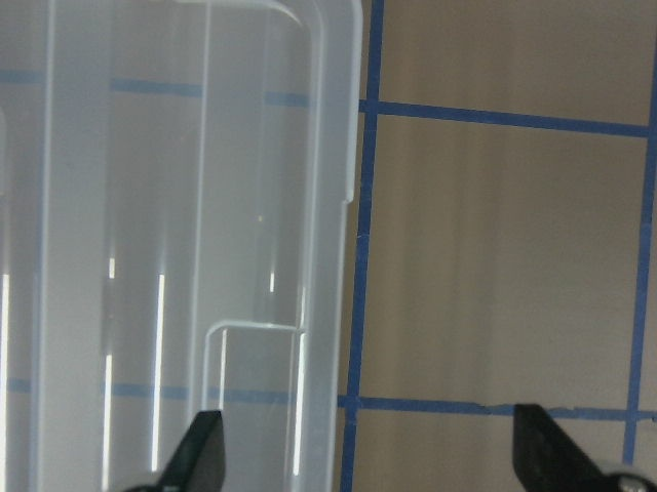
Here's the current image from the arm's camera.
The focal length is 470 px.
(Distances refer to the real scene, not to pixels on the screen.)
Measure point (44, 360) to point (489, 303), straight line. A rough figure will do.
I'd say 358 mm.

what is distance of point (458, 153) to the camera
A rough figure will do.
384 mm, roughly.

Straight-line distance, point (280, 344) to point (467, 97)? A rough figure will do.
250 mm

